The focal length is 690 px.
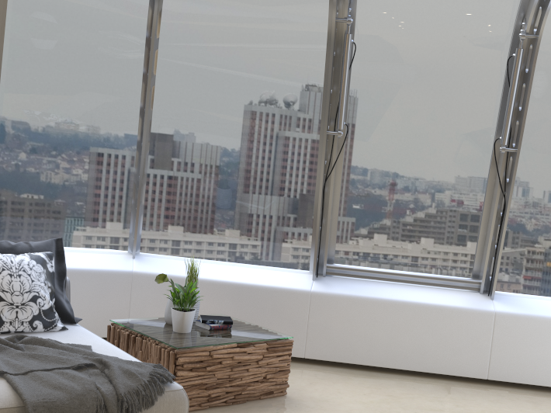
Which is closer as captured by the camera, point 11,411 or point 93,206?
point 11,411

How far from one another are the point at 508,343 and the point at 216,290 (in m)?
2.48

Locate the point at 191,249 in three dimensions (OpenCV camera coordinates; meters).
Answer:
(-0.77, 0.40, 6.41)

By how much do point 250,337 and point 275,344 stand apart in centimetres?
19

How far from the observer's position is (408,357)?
5646 millimetres

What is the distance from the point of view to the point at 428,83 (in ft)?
18.5

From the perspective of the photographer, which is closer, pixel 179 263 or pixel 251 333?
pixel 251 333

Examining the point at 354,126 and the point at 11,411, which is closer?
the point at 11,411

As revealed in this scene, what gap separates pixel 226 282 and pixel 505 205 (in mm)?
2409

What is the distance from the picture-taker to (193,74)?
5936 millimetres

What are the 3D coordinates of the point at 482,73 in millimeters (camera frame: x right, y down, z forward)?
(1677, -1080, 5547)

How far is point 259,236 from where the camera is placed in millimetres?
6262

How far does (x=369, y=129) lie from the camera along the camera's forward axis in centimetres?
582

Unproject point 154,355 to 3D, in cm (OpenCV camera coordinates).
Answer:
(-77, 95, 439)

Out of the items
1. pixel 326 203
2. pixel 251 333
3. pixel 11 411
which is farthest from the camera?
pixel 326 203

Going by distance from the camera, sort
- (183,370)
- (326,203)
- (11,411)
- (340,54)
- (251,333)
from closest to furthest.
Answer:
(11,411)
(183,370)
(251,333)
(340,54)
(326,203)

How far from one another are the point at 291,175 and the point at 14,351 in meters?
3.09

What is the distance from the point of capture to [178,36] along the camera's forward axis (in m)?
5.87

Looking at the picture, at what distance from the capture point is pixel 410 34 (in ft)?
18.2

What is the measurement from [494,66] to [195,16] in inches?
97.0

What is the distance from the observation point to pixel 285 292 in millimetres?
5786

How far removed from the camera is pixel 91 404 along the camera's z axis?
3.06 metres

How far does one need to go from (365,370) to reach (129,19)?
3.50 meters
